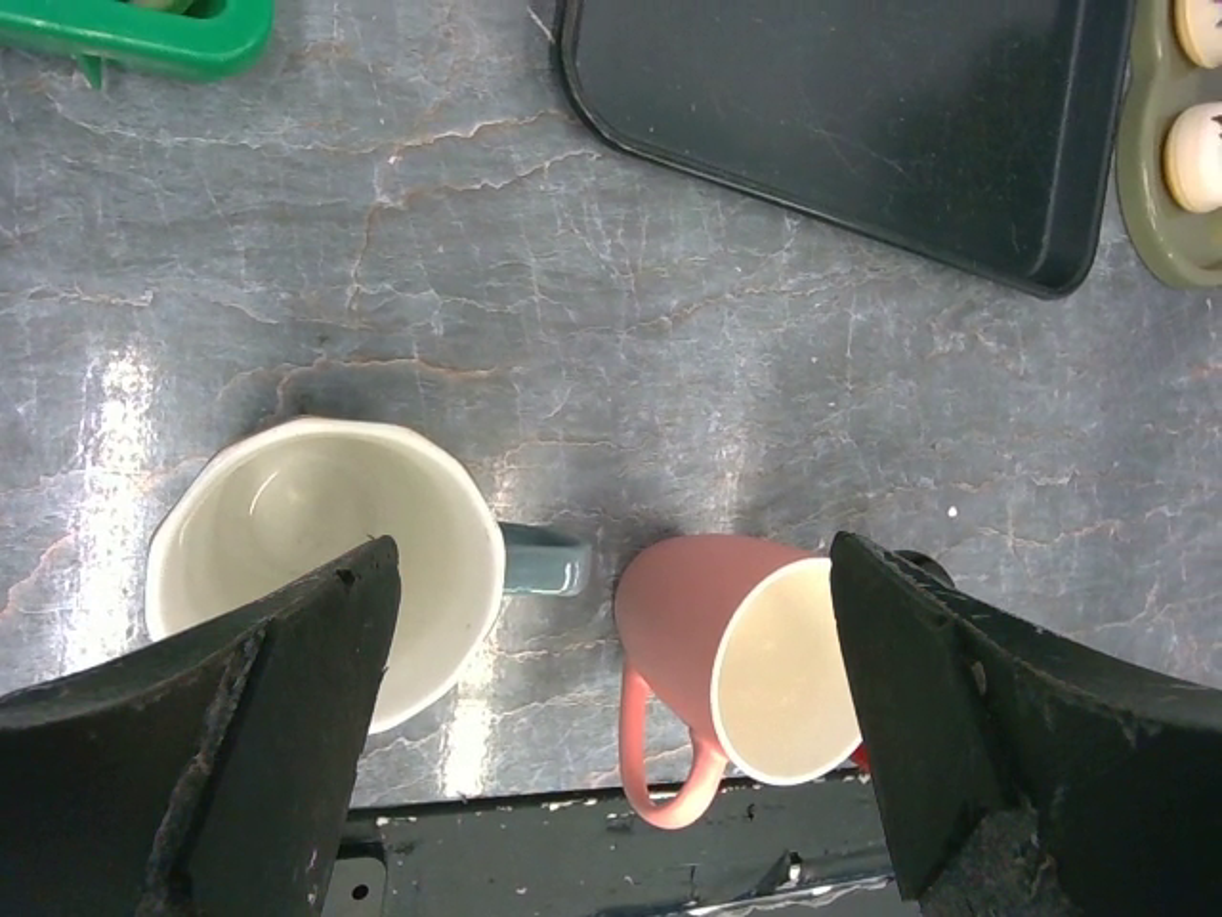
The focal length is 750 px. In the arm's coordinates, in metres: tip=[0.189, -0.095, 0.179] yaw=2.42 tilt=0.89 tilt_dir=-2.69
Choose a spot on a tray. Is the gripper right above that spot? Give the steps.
Tray: pixel (944, 128)
Going straight down, the gripper lands at: (432, 484)
Gap right in the picture ≈ 0.280 m
Gap up in the picture ≈ 0.184 m
Picture right, in the arm's axes = (cos(yaw), sin(yaw)) = (cos(2.42), sin(2.42)) = (-0.751, 0.661)
Picture up, in the arm's axes = (-sin(yaw), cos(yaw)) = (-0.661, -0.751)
Move = gap right × picture right + gap up × picture up = 0.280 × (-0.751, 0.661) + 0.184 × (-0.661, -0.751) = (-0.332, 0.047) m
New position = tip + move = (0.189, -0.095) + (-0.332, 0.047) = (-0.143, -0.048) m
Length of the move = √((-0.332)² + 0.047²) = 0.335 m
Lined up (within 0.02 m)? 0.335 ≥ 0.02, so no
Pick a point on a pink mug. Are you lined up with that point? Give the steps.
Pink mug: pixel (722, 616)
Going straight down, the gripper lands at: (432, 484)
Gap right in the picture ≈ 0.077 m
Gap up in the picture ≈ -0.040 m
Picture right, in the arm's axes = (cos(yaw), sin(yaw)) = (cos(2.42), sin(2.42)) = (-0.751, 0.661)
Picture up, in the arm's axes = (-sin(yaw), cos(yaw)) = (-0.661, -0.751)
Move = gap right × picture right + gap up × picture up = 0.077 × (-0.751, 0.661) + (-0.040) × (-0.661, -0.751) = (-0.031, 0.081) m
New position = tip + move = (0.189, -0.095) + (-0.031, 0.081) = (0.158, -0.014) m
Length of the move = √((-0.031)² + 0.081²) = 0.087 m
Lined up (within 0.02 m)? 0.087 ≥ 0.02, so no
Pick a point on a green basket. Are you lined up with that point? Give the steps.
Green basket: pixel (214, 39)
Going straight down, the gripper lands at: (432, 484)
Gap right in the picture ≈ -0.072 m
Gap up in the picture ≈ 0.133 m
Picture right, in the arm's axes = (cos(yaw), sin(yaw)) = (cos(2.42), sin(2.42)) = (-0.751, 0.661)
Picture up, in the arm's axes = (-sin(yaw), cos(yaw)) = (-0.661, -0.751)
Move = gap right × picture right + gap up × picture up = -0.072 × (-0.751, 0.661) + 0.133 × (-0.661, -0.751) = (-0.034, -0.147) m
New position = tip + move = (0.189, -0.095) + (-0.034, -0.147) = (0.155, -0.242) m
Length of the move = √((-0.034)² + (-0.147)²) = 0.151 m
Lined up (within 0.02 m)? 0.151 ≥ 0.02, so no
